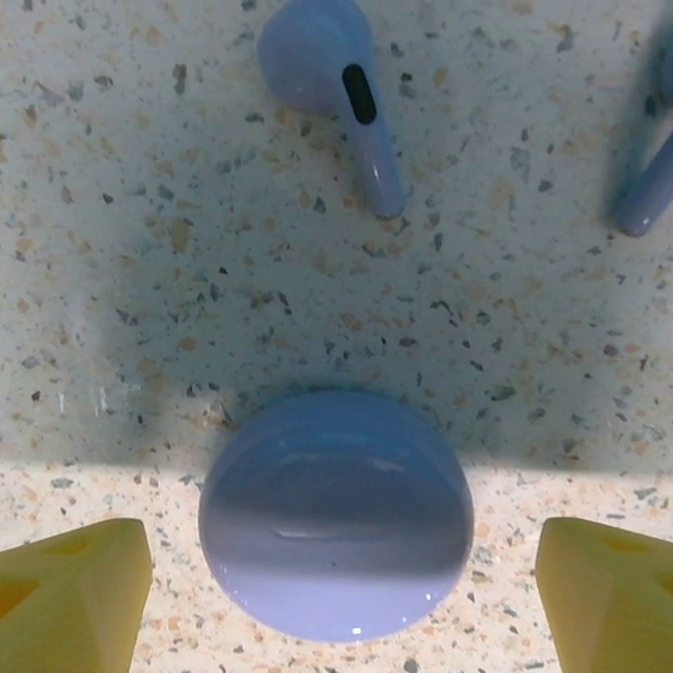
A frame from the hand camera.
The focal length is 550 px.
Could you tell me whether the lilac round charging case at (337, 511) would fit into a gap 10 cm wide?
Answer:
Yep.
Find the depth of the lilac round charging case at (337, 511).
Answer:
Estimated at 9 cm.
